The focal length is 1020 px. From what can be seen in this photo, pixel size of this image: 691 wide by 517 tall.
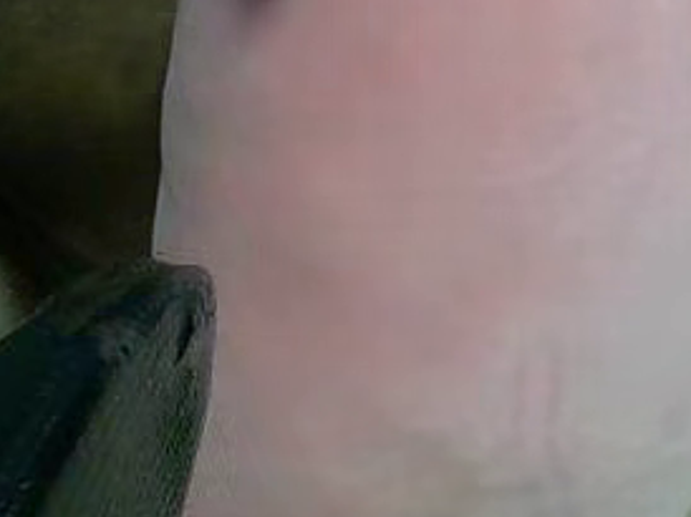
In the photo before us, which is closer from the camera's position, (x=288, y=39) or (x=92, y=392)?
(x=92, y=392)

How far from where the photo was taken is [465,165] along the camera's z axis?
0.953ft

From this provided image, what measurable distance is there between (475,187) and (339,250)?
0.145ft

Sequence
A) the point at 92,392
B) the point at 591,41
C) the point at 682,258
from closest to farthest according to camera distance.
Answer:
the point at 92,392 → the point at 591,41 → the point at 682,258

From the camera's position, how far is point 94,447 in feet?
0.247

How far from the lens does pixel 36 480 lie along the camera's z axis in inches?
2.71

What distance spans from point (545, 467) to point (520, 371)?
0.050m

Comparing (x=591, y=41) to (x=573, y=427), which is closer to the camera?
(x=591, y=41)

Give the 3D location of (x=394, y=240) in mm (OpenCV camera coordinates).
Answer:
(14, -5, 302)

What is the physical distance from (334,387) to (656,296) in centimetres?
10.9

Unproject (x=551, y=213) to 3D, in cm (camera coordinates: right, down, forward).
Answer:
(6.1, -1.4, 30.1)

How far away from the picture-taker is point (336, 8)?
271 millimetres

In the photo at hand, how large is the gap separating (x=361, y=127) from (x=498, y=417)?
11.6 cm

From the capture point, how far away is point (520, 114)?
28.4cm

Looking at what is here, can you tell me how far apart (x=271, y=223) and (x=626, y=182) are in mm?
106

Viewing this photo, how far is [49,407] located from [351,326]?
0.246 metres

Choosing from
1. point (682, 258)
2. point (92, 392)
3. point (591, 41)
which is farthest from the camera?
point (682, 258)

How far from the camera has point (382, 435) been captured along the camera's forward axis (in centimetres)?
34.0

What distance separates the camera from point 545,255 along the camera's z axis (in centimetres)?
31.0

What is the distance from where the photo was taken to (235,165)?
298 millimetres

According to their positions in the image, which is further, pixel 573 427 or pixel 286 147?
pixel 573 427

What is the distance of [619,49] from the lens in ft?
0.915

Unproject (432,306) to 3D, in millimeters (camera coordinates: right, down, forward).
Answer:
(27, 14, 315)
